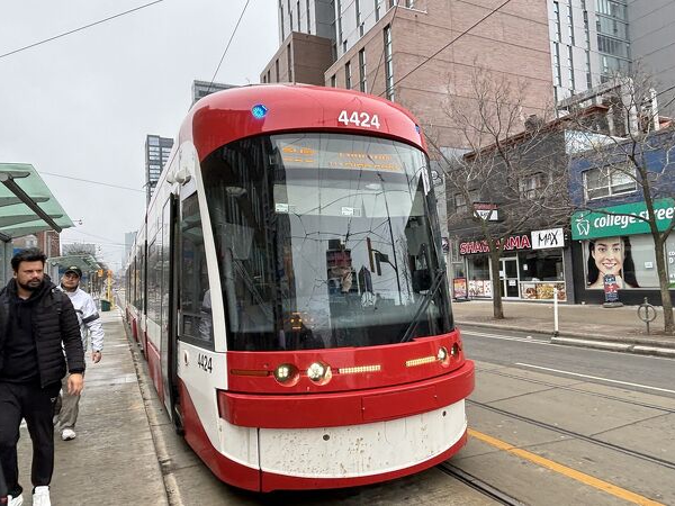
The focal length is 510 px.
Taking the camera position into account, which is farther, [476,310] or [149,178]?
[476,310]

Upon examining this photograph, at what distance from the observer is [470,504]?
12.0 feet

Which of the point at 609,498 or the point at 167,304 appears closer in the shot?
the point at 609,498

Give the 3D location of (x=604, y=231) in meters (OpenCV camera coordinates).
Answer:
(10.57, -0.87, 20.18)

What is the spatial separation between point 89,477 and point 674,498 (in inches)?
182

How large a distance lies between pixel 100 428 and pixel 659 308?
18340mm

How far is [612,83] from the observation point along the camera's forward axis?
14447 millimetres

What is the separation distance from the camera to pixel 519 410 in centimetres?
616

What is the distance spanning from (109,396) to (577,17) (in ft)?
223

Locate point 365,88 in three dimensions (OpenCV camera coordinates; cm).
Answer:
(235, -1404, 4367)

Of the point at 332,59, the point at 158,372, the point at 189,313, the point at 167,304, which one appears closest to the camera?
the point at 189,313

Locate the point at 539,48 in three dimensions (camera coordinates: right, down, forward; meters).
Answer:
(17.99, -18.19, 45.49)

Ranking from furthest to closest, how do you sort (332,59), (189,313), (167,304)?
1. (332,59)
2. (167,304)
3. (189,313)

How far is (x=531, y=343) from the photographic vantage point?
501 inches

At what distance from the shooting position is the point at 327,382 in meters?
3.37

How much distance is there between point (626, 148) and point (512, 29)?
3574cm

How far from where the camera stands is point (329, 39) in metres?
56.4

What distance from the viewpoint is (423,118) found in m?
38.1

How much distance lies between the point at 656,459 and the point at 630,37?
71191 millimetres

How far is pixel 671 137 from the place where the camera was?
43.7 feet

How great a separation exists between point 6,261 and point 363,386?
8146 mm

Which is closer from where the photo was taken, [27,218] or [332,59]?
[27,218]

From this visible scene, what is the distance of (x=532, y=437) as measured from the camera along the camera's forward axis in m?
5.13
